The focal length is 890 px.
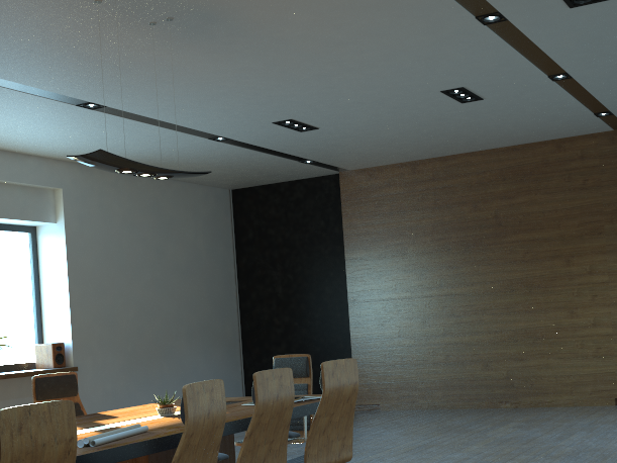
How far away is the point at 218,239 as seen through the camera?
1473 cm

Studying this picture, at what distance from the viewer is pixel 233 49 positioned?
7.71 m

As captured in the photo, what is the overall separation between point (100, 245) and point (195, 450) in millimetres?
8262

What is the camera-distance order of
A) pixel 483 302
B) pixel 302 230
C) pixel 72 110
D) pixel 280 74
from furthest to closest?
pixel 302 230 > pixel 483 302 > pixel 72 110 > pixel 280 74

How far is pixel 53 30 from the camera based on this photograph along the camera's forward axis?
7.08 m

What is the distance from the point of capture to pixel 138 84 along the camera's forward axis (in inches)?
340

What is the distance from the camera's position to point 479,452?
8595 millimetres

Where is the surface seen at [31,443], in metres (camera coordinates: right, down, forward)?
(-1.13, 0.87, 3.71)

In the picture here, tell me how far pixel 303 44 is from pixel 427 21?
3.58ft

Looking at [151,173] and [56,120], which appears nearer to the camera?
[151,173]

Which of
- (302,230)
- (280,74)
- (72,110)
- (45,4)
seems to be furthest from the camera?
(302,230)

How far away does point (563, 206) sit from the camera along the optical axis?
12.2 metres

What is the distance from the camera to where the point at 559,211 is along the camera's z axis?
12213 millimetres

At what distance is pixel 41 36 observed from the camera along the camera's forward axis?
7.21 m

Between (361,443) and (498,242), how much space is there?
409 centimetres

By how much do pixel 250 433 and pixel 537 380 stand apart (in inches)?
314

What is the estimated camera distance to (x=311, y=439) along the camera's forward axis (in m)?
5.85

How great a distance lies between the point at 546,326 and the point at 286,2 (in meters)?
7.16

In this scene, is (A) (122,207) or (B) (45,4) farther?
(A) (122,207)

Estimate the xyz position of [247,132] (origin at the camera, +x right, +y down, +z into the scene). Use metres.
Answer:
(-0.71, -1.17, 10.92)

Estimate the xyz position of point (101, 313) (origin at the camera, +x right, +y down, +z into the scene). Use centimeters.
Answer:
(-276, 111, 1224)

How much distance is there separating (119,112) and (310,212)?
5178mm
